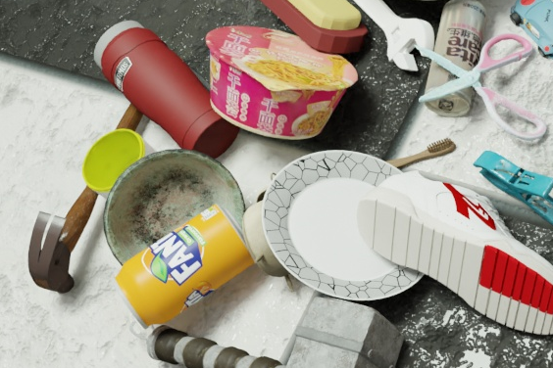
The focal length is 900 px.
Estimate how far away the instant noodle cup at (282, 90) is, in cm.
104.7
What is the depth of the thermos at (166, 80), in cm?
113.3
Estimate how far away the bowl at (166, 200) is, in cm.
102.7
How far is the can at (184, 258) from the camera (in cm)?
98.0
